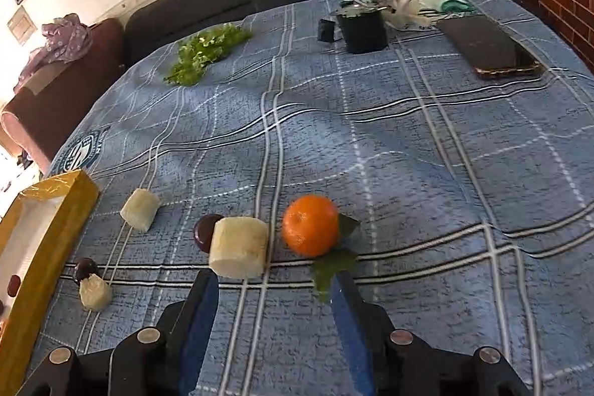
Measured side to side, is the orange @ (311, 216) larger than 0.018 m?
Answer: yes
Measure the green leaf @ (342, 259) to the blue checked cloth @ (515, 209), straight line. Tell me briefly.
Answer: ~0.116 m
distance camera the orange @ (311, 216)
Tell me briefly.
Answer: 0.177 m from the camera.
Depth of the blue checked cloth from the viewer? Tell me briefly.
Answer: Roughly 0.147 m from the viewpoint.
